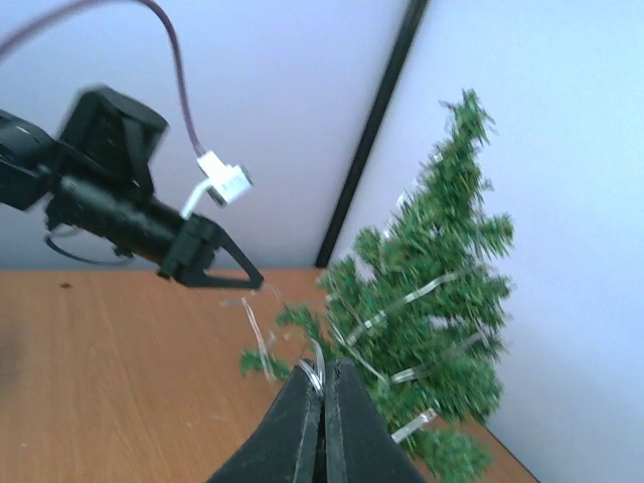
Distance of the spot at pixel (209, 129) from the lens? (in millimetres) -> ~769 mm
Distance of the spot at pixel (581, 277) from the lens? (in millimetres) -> ~607 mm
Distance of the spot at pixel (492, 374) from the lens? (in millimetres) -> ~371 mm
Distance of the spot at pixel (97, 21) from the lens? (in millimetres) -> ~590 mm
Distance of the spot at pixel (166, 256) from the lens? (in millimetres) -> ~365 mm
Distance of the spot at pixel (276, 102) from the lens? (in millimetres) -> ~816 mm
